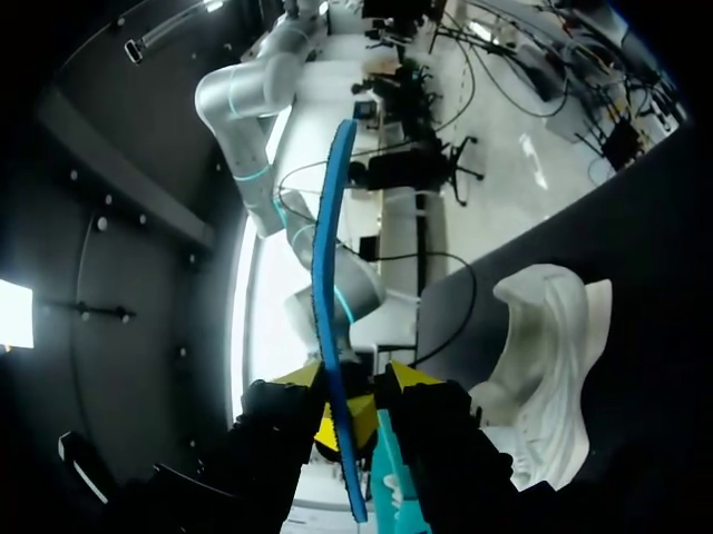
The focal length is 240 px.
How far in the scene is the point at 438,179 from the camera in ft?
6.32

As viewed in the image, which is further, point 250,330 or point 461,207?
point 250,330

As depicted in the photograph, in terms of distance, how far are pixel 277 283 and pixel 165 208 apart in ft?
5.99

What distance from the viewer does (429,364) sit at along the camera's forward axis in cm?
66.6

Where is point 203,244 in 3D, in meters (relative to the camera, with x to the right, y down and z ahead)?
(-1.967, -0.370, 2.534)

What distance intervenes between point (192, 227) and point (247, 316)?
147.0cm

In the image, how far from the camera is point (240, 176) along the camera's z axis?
451 millimetres

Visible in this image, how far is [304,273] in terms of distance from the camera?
3.15 meters

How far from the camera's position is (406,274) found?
3227mm

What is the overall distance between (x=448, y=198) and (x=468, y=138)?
0.81 meters

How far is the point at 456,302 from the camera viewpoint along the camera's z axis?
528 mm

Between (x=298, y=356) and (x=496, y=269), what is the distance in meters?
2.99

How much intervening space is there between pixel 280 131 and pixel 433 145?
290.9cm

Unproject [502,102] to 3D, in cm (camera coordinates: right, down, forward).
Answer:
(107.2, -125.4, 113.6)

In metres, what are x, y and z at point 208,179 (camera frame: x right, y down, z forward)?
(-2.218, -1.398, 2.811)

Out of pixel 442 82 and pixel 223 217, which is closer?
pixel 442 82

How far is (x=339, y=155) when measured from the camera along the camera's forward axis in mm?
97

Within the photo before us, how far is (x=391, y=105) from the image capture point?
291.9 centimetres

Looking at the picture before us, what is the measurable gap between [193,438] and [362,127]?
583.7cm

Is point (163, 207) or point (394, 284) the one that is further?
point (394, 284)

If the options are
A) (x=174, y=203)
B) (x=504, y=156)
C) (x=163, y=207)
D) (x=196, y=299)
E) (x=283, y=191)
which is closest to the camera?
(x=283, y=191)

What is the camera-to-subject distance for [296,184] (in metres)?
3.45

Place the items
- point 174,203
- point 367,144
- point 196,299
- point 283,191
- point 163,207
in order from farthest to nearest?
1. point 367,144
2. point 196,299
3. point 174,203
4. point 163,207
5. point 283,191
